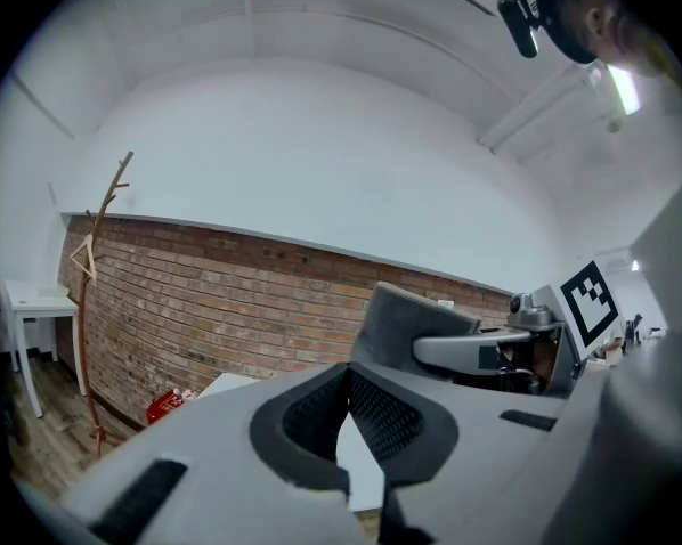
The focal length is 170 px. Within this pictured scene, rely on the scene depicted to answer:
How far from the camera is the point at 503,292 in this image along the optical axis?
944 millimetres

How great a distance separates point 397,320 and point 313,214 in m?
0.68

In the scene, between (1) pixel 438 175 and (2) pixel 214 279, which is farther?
(1) pixel 438 175

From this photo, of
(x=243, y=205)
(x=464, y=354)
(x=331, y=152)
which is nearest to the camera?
(x=464, y=354)

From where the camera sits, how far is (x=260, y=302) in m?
0.78

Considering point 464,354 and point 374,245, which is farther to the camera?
point 374,245

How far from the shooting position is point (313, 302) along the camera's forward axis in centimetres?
82.9

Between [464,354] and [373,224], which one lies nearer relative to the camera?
[464,354]

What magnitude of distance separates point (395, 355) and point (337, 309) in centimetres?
71.3

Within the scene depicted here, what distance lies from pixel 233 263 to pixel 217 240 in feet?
0.54

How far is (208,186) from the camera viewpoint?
2.187 ft

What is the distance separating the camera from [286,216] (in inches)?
28.15

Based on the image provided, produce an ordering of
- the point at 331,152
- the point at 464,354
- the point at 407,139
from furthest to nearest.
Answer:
the point at 407,139, the point at 331,152, the point at 464,354

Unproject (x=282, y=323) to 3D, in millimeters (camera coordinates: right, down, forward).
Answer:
(-284, 244, 788)

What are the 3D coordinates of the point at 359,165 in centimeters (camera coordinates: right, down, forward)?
(9.4, -55.0, 80.6)

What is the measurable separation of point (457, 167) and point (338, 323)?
4.204ft

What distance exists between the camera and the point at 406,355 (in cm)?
14.1

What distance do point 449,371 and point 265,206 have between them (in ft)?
2.67

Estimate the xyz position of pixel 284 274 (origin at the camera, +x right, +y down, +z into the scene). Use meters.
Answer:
(-0.277, 0.007, 0.823)

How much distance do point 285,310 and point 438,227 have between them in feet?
2.97

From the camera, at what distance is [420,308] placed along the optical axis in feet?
0.47

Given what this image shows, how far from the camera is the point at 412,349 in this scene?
14.1cm

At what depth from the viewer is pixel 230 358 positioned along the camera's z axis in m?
0.71
